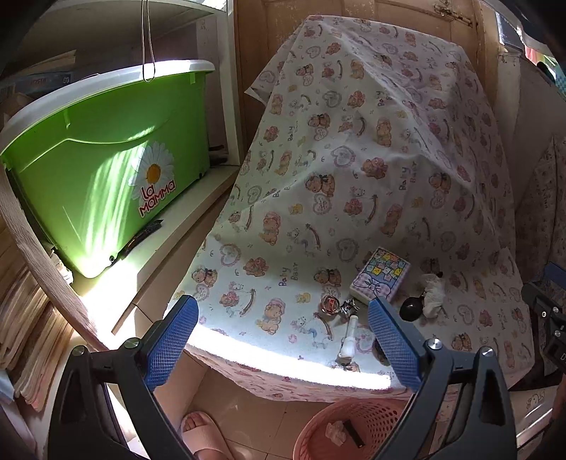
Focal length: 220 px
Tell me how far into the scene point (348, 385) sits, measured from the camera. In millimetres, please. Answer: 176mm
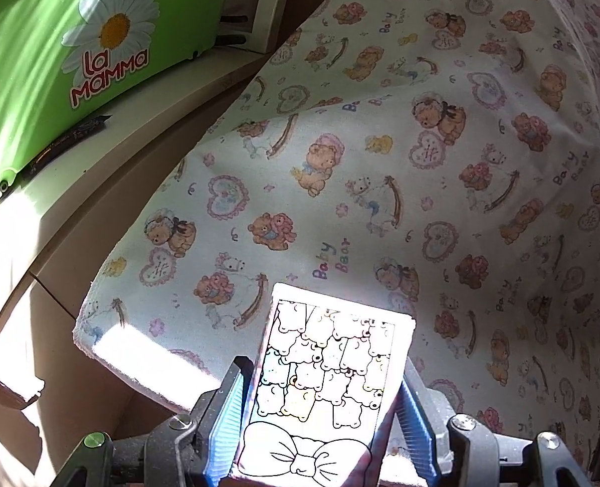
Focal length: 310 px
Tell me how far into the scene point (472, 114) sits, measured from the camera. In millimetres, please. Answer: 171mm
